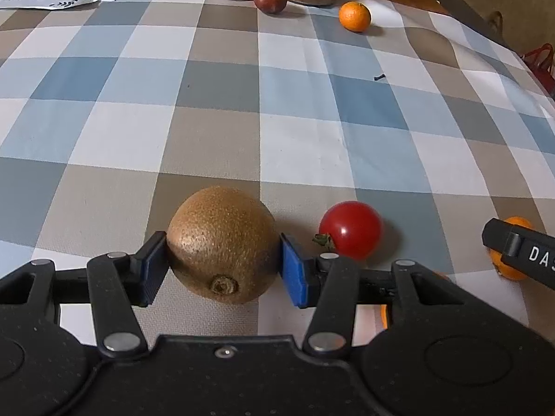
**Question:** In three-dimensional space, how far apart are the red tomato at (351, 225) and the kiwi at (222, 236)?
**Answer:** 7.6 cm

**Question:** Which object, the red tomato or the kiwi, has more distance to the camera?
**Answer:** the red tomato

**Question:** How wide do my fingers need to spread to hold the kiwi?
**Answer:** 4.4 cm

